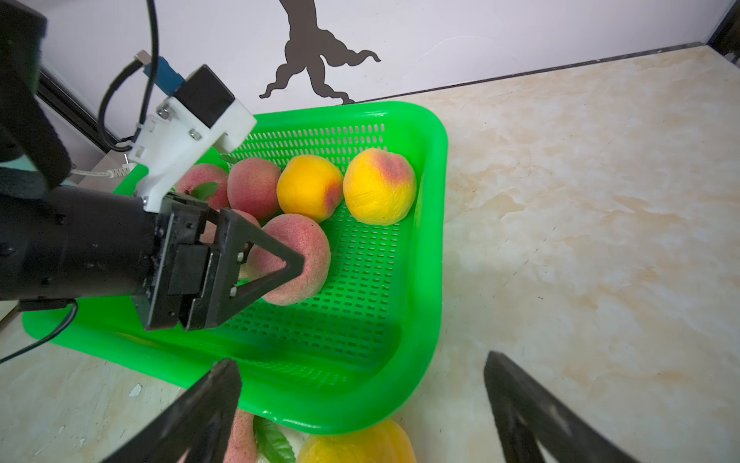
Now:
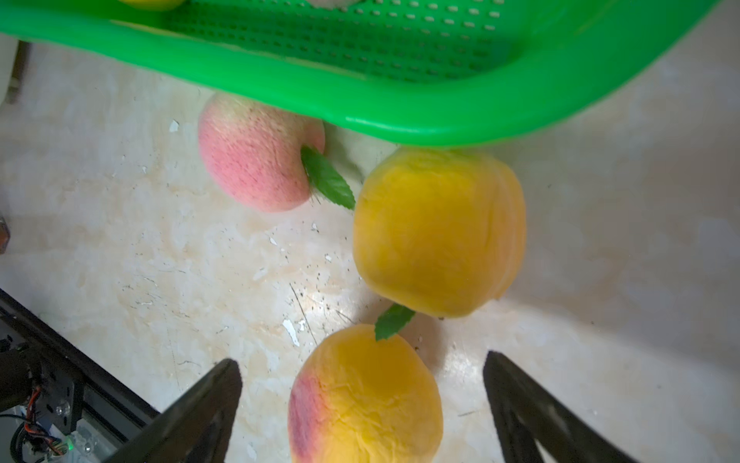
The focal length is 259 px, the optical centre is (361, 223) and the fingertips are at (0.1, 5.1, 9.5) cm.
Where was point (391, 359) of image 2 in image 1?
out of view
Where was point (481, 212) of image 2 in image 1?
out of view
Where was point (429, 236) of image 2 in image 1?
out of view
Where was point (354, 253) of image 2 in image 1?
out of view
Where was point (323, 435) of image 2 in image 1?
out of view
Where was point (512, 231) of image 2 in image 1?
out of view
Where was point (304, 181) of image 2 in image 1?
[253, 450]
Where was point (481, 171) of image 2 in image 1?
[370, 439]
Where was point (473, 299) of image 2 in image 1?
out of view
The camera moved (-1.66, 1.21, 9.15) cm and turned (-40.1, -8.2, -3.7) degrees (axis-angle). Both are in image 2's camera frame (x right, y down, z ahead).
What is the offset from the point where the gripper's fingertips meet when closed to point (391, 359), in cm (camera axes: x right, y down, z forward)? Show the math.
Match in image 1: out of view, so can't triangulate
Depth by eye ~ 12.3 cm
Right of the camera ~ 1.4 cm
Down from the camera ~ 6.0 cm
Offset = (right, down, depth) - fingertips = (1.4, 6.0, 12.3) - (0.1, 5.1, 9.5) = (1.3, 0.9, 2.8) cm
Between the fingers? no
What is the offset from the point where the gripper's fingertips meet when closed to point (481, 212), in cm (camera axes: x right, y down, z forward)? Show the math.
Match in image 1: out of view, so can't triangulate
Depth by eye ~ 9.1 cm
Right of the camera = (x - centre x) * depth / focal length = (481 - 361) * 9.1 / 259 = 4.2 cm
Down from the camera = (y - centre y) * depth / focal length = (212 - 223) * 9.1 / 259 = -0.4 cm
Offset = (right, down, depth) - fingertips = (4.2, -0.4, 9.1) - (0.1, 5.1, 9.5) = (4.1, -5.5, -0.4) cm
Between the fingers? no
